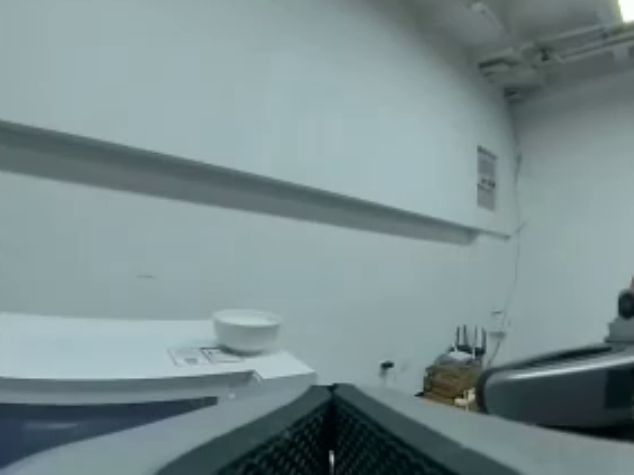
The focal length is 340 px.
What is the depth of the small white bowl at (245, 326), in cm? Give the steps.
Physical size ≈ 8.9 cm
Opposite edges: (213, 332), (278, 332)
Size in pixels = 278 − 213 = 65 px
Distance = focal length × physical size / size in pixels = 340 × 8.9 / 65 = 46.6 cm
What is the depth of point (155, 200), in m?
1.324
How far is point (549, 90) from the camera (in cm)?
311.9
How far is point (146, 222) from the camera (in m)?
1.298
